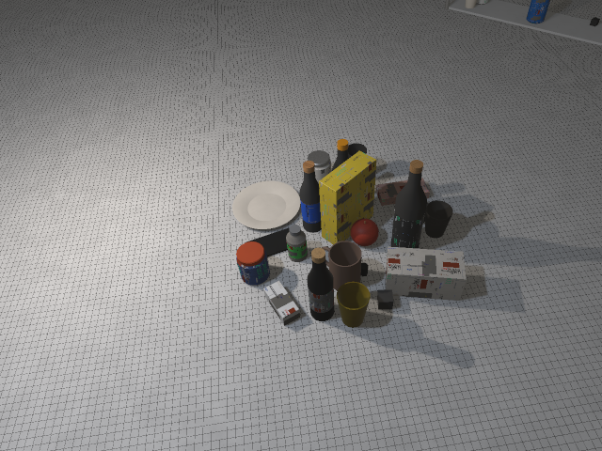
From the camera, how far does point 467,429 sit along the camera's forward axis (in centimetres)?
94.7

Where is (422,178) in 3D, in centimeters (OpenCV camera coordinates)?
(37.4, -14.3, 141.7)

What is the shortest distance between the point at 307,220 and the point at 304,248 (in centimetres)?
10.0

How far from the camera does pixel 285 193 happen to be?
144.3 centimetres

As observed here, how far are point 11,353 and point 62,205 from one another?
509mm

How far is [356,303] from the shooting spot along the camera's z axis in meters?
1.141

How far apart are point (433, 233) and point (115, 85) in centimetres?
145.9

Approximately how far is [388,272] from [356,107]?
0.842 metres

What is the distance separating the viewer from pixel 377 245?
1.290 metres

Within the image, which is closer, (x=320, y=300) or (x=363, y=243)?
(x=320, y=300)

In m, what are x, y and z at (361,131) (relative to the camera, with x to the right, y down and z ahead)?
(0.216, -0.335, 1.645)

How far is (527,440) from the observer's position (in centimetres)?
92.5

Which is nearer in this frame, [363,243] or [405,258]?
[405,258]

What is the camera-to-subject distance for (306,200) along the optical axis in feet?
4.092

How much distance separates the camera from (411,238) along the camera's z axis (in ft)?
3.910

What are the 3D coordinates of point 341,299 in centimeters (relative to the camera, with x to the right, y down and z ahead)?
(9.8, 17.7, 111.3)

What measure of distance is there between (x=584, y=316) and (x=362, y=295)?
0.538m

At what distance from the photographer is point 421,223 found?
116.7 centimetres

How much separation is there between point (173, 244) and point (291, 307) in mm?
427

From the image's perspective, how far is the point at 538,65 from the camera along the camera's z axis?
1861 millimetres
